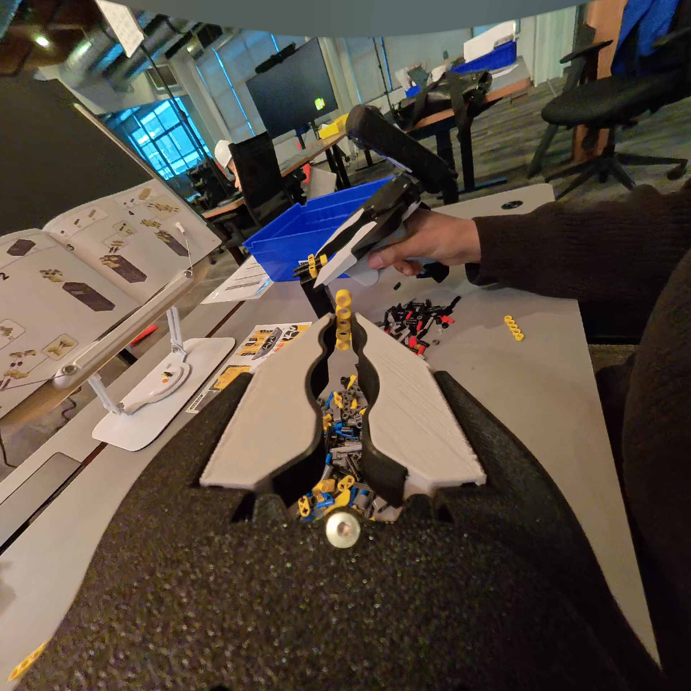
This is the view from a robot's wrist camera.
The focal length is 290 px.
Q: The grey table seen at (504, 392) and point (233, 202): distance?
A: 239.0 cm
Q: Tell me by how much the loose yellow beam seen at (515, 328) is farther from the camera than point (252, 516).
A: 25.4 cm
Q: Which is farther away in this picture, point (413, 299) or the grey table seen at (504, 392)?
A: Point (413, 299)
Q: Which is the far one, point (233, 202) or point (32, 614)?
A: Point (233, 202)
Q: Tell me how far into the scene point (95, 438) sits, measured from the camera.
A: 44.4 cm
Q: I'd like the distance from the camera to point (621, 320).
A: 32.6 cm
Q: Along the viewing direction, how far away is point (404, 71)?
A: 205.0 cm
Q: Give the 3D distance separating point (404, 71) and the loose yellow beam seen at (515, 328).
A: 259.6 cm
